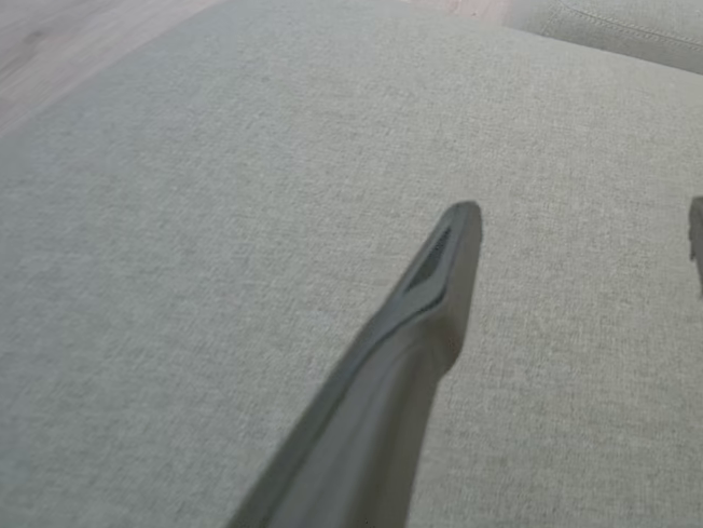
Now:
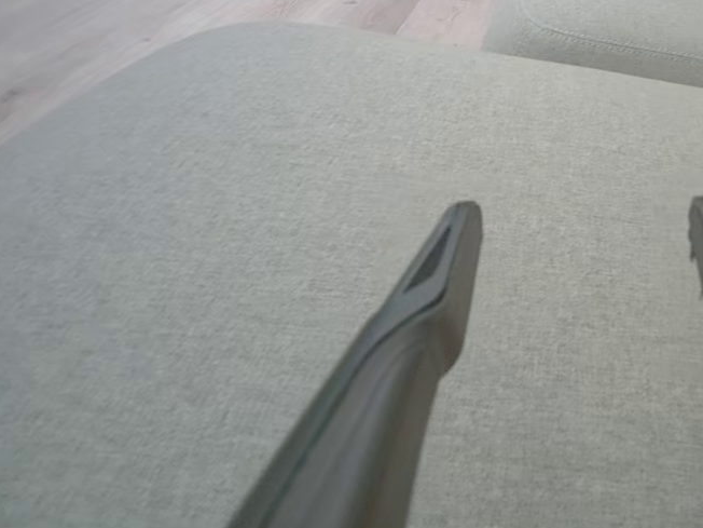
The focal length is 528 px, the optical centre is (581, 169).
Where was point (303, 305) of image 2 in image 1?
[372, 265]
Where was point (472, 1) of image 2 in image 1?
out of view
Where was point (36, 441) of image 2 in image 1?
[140, 374]
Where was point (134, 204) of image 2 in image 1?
[209, 162]
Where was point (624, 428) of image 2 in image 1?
[658, 393]
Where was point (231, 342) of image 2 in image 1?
[310, 296]
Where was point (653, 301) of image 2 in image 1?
[684, 283]
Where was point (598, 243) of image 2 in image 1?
[635, 226]
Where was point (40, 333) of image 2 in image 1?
[134, 277]
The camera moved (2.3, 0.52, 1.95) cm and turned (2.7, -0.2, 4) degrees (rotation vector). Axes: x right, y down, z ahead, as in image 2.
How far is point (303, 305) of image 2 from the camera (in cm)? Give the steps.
Match in image 1: (372, 265)
Lens distortion: small
Corrected for the turn = (372, 265) rotated by (-2.7, 0.2, -4) degrees = (380, 305)
Disparity in x = 380 − 303 = 77 px
Pixels from centre = 380 − 581 = -201 px
Depth = (focal length × move right − pixels from centre × move ahead) ÷ disparity = (528 × 2.3 − (-201) × 1.95) ÷ 77 = (1214.4 − (-391.95)) ÷ 77 = 1606.35 ÷ 77 = 20.9 cm
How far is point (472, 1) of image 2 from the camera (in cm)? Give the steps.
Match in image 1: out of view, so can't triangulate
Depth ≈ 151.6 cm
